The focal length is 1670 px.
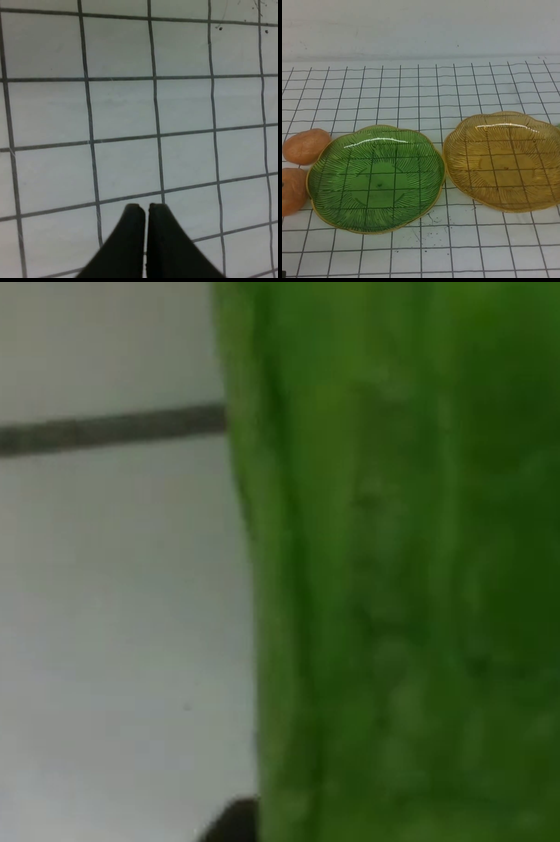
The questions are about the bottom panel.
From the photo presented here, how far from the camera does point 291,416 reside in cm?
8.8

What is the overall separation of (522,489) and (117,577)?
2.34 inches

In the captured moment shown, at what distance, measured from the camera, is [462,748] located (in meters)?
0.089

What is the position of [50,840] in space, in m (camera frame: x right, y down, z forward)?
(-0.018, 0.023, 0.144)

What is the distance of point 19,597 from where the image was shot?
140 mm

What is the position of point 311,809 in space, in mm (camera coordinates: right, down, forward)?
(2, 13, 92)

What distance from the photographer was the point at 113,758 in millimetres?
142

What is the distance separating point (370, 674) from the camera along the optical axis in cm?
8.9

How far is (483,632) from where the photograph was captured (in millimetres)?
87

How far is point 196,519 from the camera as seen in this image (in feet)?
0.449

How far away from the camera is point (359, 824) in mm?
91

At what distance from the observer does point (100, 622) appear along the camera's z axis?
14.0cm

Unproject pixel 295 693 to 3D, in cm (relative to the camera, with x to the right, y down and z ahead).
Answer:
(0.1, 0.7, 9.1)

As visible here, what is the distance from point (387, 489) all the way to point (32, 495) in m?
0.057
